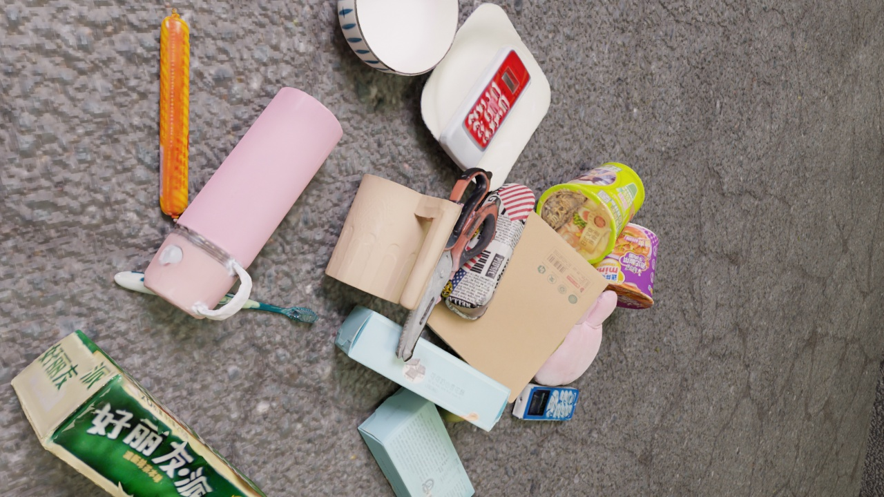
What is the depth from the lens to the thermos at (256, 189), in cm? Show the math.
Opposite edges: (313, 97), (181, 309)
Real span across the line of sight ~ 20.3 cm
Span in the image = sqrt((313 - 181)**2 + (309 - 97)**2) = 250 px
Focal length ~ 630 px
Distance = focal length * real span / span in the image = 630 * 20.3 / 250 = 51.2 cm
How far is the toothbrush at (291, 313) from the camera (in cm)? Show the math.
Opposite edges: (114, 277), (316, 319)
Real span across the line of sight ~ 18.1 cm
Span in the image = sqrt((316 - 114)**2 + (319 - 277)**2) = 206 px
Distance = focal length * real span / span in the image = 630 * 18.1 / 206 = 55.4 cm
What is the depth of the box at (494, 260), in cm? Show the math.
Opposite edges: (520, 184), (458, 315)
Real span across the line of sight ~ 16.3 cm
Span in the image = sqrt((520 - 458)**2 + (315 - 184)**2) = 145 px
Distance = focal length * real span / span in the image = 630 * 16.3 / 145 = 70.8 cm
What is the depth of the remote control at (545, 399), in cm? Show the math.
Opposite edges: (515, 400), (576, 405)
Real span across the line of sight ~ 8.6 cm
Span in the image = sqrt((576 - 515)**2 + (405 - 400)**2) = 61 px
Distance = focal length * real span / span in the image = 630 * 8.6 / 61 = 88.8 cm
